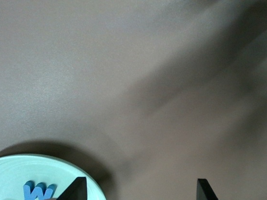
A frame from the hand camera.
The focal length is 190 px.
Operator: Robot, how far up or down in your own frame do you need to shift to line up with the blue letter at [38, 191] in cm?
Robot: 4.9 down
Operator: Is the blue letter at [38, 191] beyond where the jaws end up after a 4 cm advance along their pointing direction? True or false?
Robot: True
Operator: Is the blue letter at [38, 191] positioned to the left or right of the gripper in this frame?
Robot: left
